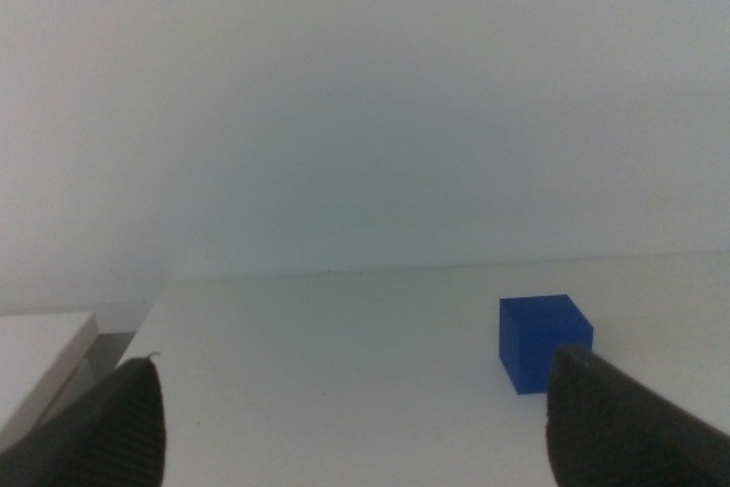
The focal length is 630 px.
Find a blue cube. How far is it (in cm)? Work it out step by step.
Location: (545, 324)
Endpoints: (501, 347), (592, 341)
Span in pixels = sqrt((592 - 501)**2 + (347 - 341)**2) = 91 px
True span ~ 6.5 cm
Distance from the camera = focal length * true span / span in pixels = 630 * 6.5 / 91 = 45.0 cm
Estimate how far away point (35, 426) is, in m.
0.502
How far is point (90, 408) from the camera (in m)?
0.094
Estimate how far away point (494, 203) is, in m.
0.636
